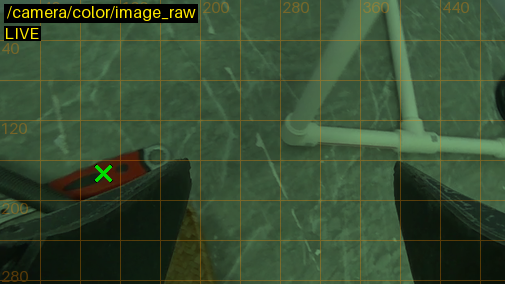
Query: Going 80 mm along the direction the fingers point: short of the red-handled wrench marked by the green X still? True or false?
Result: True
